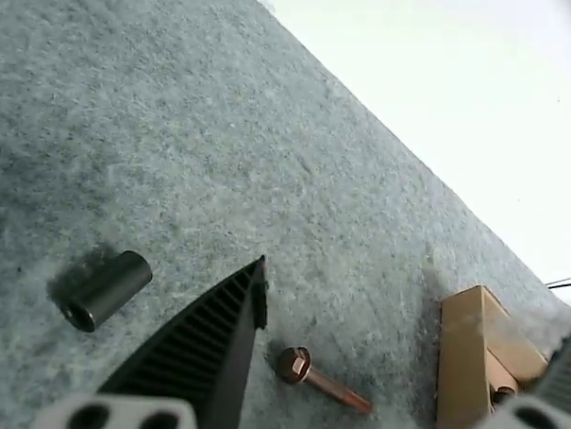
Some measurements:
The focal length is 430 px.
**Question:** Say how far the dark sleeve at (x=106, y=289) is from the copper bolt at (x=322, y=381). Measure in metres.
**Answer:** 0.125 m

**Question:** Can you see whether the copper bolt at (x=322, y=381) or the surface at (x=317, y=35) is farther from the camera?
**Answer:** the surface at (x=317, y=35)

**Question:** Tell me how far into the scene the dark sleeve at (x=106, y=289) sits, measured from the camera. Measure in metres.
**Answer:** 0.167 m

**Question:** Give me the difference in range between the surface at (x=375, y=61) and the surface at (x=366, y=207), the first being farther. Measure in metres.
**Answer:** 0.061 m

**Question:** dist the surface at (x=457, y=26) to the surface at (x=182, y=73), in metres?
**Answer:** 0.269 m

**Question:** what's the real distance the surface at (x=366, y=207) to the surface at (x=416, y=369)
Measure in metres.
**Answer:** 0.134 m

